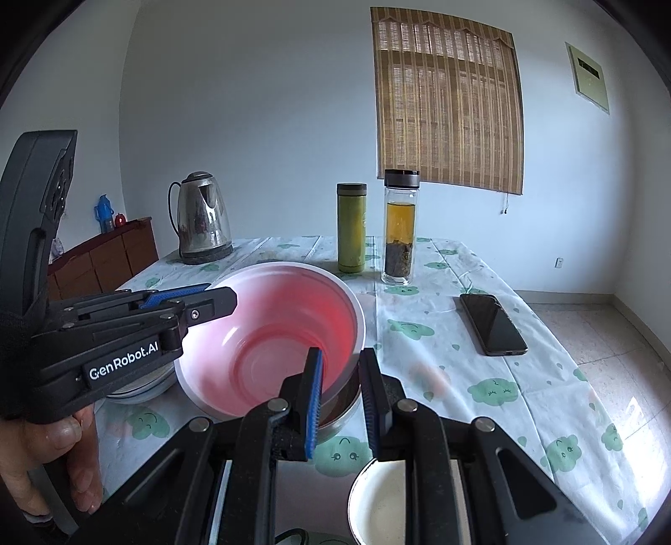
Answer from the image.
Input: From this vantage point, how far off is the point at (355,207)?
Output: about 19.3 in
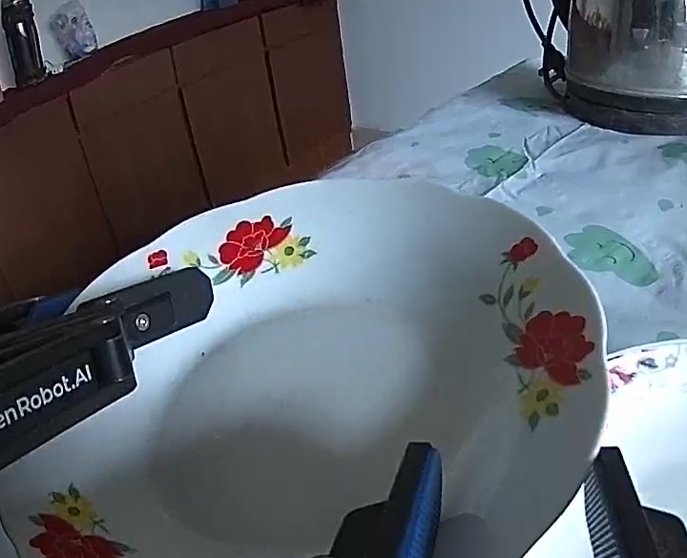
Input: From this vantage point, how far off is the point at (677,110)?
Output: about 17.2 in
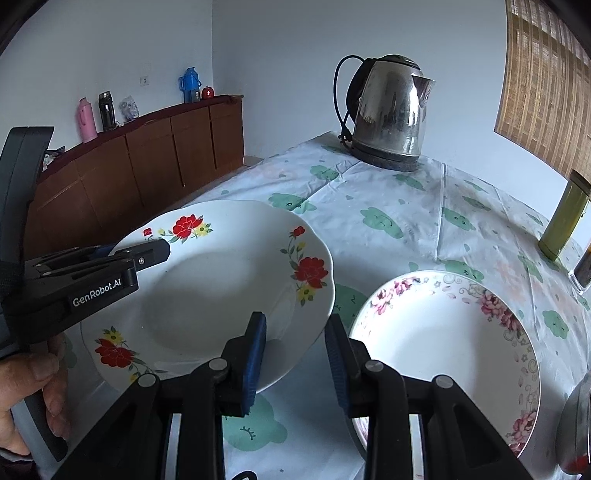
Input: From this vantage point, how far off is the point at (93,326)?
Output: about 4.1 in
